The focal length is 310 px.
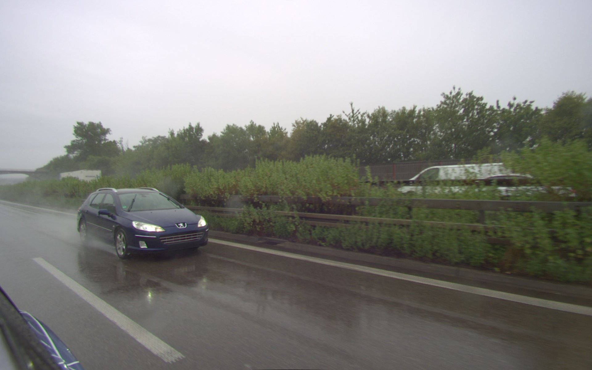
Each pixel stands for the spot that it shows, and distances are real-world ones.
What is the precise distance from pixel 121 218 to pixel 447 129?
30.2 meters

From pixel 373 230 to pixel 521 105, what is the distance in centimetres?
2647

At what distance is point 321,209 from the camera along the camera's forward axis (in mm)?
8105

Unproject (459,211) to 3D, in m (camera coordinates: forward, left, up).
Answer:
(6.29, -3.44, -0.54)

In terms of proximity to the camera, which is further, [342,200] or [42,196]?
[42,196]

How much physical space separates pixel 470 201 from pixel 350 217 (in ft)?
8.06

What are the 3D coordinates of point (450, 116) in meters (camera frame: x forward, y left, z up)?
(28.89, -14.98, 6.13)

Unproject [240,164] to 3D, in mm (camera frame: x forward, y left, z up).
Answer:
(45935, 7650, 2864)

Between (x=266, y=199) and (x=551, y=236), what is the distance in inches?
258

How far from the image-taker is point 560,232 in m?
4.52

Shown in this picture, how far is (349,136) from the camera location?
31749 millimetres

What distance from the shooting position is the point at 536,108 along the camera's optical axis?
78.3 ft

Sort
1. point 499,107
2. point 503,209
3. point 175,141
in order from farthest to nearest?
point 175,141
point 499,107
point 503,209

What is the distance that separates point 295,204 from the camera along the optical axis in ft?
27.5

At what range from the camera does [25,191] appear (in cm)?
3379

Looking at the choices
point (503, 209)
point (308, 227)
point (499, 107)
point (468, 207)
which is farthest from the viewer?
point (499, 107)

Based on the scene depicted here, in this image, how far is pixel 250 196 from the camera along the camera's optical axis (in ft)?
36.9

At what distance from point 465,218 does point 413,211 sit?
3.62 ft

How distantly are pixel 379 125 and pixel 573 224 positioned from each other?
1051 inches

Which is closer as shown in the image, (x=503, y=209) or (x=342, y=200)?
(x=503, y=209)

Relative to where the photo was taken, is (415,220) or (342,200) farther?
(342,200)

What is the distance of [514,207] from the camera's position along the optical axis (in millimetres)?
5149

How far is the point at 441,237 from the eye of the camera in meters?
5.62
